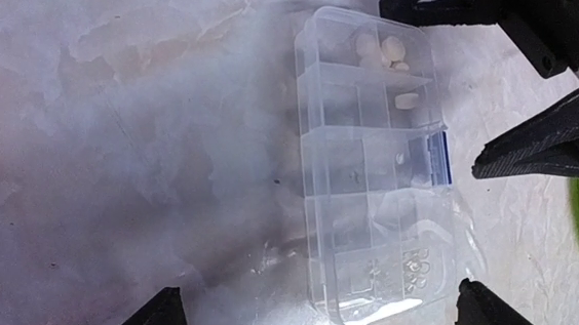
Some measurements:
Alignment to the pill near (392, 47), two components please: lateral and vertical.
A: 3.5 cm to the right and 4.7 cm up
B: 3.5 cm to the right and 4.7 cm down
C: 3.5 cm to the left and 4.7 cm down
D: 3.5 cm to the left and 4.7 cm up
A
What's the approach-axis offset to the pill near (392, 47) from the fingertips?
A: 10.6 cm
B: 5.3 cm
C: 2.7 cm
A
